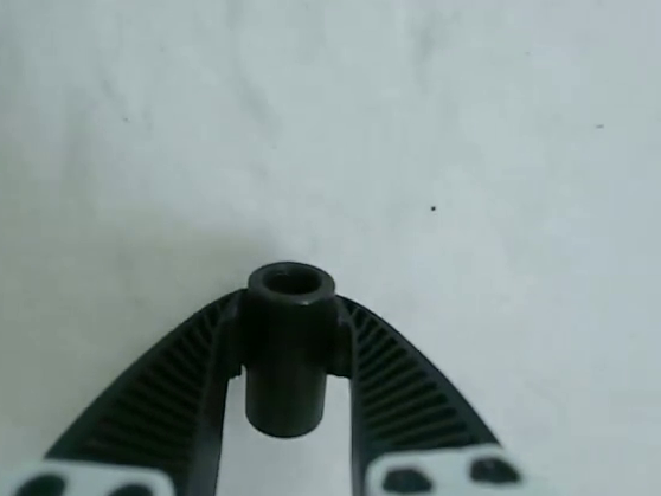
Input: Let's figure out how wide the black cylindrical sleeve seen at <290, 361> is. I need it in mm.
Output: 20 mm
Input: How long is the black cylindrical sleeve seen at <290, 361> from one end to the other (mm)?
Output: 42 mm
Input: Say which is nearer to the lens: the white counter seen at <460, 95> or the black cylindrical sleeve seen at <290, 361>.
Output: The black cylindrical sleeve
